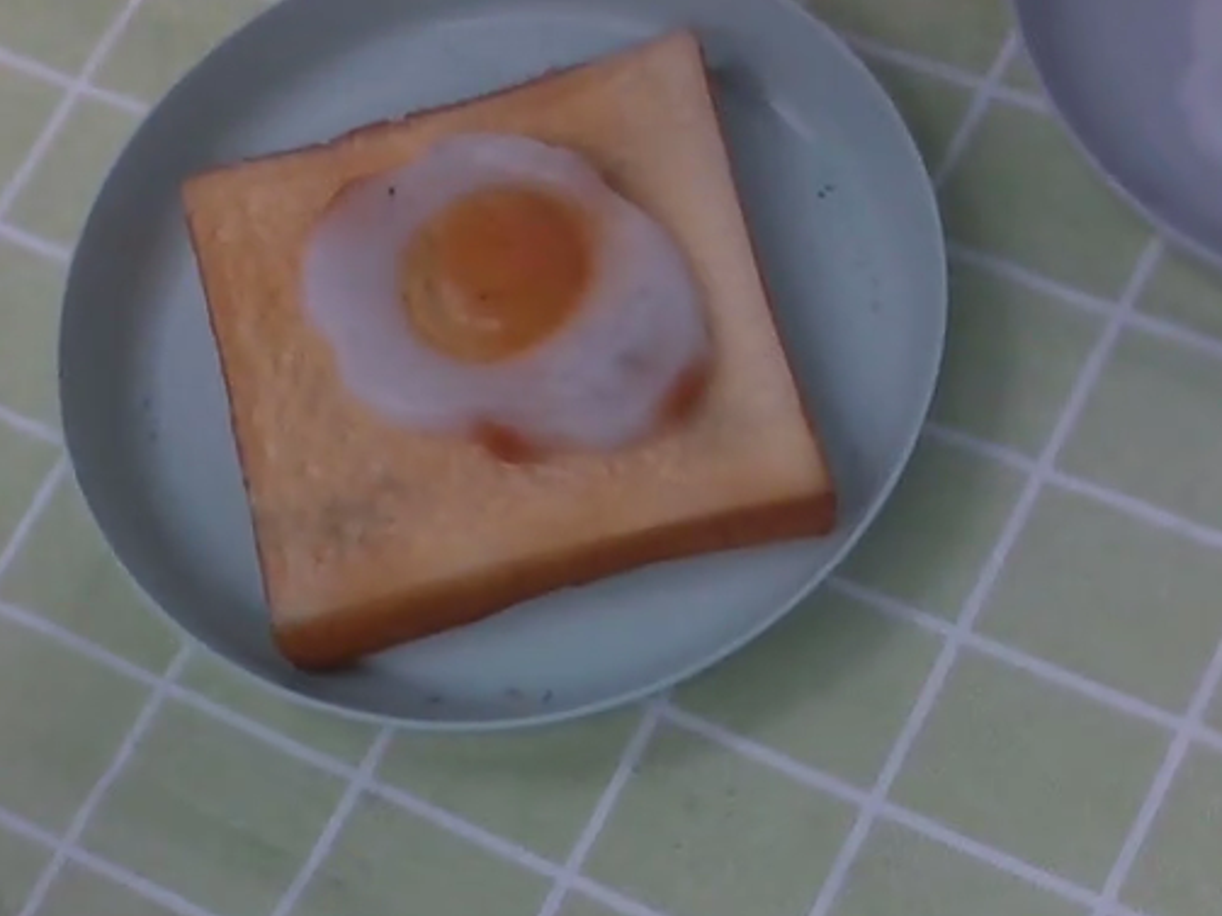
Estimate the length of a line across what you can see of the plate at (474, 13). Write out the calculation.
Physical size ≈ 18.6 cm
Opposite edges: (61, 330), (943, 330)
Size in the image = 943 − 61 = 882 px
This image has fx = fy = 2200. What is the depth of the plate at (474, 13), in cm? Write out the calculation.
Depth = focal length × physical size / size in the image = 2200 × 18.6 / 882 = 46.4 cm
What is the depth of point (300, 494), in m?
0.449
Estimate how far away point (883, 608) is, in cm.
44.4
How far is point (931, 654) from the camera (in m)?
0.440
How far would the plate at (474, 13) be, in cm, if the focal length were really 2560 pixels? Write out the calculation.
Depth = focal length × physical size / size in the image = 2560 × 18.6 / 882 = 54.0 cm
